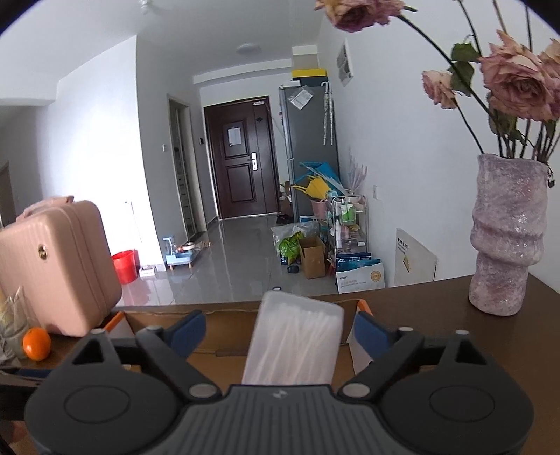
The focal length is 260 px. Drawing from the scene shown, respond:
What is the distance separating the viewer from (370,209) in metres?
1.744

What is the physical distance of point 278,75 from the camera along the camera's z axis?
372.4 centimetres

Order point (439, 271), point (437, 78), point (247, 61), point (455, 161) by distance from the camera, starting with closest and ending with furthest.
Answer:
point (437, 78) → point (455, 161) → point (439, 271) → point (247, 61)

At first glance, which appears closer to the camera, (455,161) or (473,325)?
(473,325)

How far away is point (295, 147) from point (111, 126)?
2.050m

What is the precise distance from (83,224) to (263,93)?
174.78 inches

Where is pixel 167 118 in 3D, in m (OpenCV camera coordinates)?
(-1.452, -1.714, 2.770)

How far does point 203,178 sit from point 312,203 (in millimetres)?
2283

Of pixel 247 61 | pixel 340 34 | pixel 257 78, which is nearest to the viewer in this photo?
pixel 340 34

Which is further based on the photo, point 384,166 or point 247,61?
point 247,61

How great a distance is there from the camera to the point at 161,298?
2139mm

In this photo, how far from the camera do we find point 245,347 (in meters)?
0.325

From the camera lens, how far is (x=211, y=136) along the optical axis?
4195mm

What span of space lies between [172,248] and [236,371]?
2714 mm

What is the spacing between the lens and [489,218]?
28.0 centimetres

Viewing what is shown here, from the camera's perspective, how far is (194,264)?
2820 mm

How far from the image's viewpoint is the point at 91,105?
198.3 centimetres

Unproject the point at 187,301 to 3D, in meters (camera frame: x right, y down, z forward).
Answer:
(-0.784, 0.403, 2.052)

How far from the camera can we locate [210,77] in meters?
3.551

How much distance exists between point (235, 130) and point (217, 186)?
3.482ft

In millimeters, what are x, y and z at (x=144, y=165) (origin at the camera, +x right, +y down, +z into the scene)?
(-1402, -893, 2295)

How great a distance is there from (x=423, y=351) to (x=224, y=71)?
185.40 inches
